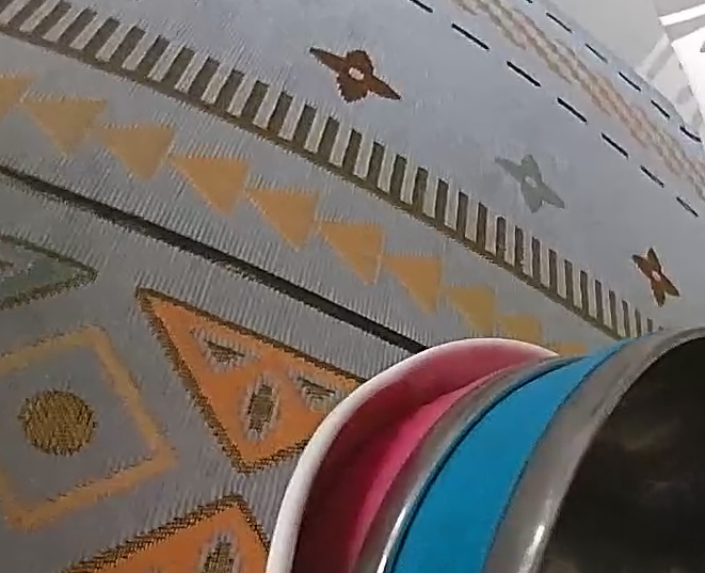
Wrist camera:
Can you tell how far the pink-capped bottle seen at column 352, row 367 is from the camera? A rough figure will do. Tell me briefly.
I can't see the pink-capped bottle here.
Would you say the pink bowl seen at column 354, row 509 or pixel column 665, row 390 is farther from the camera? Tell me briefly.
That would be pixel column 665, row 390.
